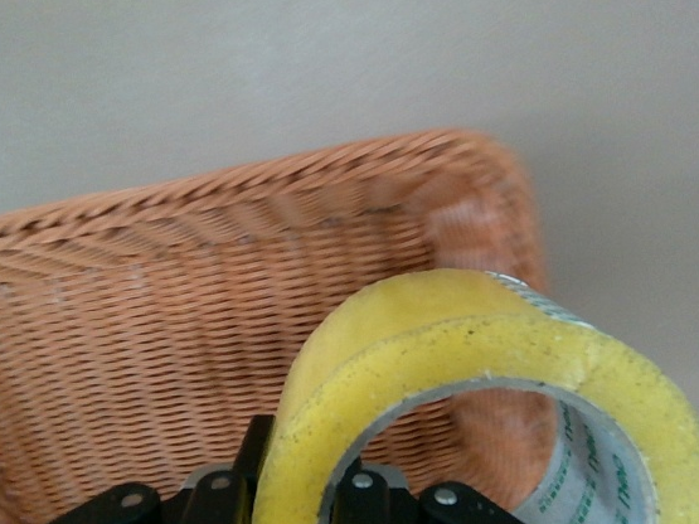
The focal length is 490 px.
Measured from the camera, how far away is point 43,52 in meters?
0.23

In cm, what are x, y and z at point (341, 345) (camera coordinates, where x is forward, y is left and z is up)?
(12.3, 0.2, -2.1)

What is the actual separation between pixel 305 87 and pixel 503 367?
0.18 metres

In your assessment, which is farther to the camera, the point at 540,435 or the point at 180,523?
the point at 540,435

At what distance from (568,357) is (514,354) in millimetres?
11

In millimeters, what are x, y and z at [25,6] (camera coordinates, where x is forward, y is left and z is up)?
(225, 155, 122)

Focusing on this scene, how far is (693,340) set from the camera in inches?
11.26

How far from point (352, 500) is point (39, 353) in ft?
0.76

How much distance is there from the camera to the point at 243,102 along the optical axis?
241 millimetres

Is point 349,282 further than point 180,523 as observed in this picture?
Yes

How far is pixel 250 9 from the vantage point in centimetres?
23.0

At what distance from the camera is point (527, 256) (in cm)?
20.1

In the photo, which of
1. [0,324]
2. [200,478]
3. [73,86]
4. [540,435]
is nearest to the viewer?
[200,478]

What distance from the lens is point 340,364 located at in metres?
0.11

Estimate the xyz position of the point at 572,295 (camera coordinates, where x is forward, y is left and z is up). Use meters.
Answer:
(0.276, -0.124, -0.019)

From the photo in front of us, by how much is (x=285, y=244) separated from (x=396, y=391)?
15.9 cm

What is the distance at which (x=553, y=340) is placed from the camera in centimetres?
10.4

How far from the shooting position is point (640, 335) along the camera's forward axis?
0.932 feet

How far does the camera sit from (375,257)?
259mm

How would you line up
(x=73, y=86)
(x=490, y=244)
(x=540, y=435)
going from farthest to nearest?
(x=73, y=86) > (x=490, y=244) > (x=540, y=435)

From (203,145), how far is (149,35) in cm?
5.7

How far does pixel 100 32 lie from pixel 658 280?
0.32m

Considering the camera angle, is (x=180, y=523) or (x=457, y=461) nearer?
(x=180, y=523)
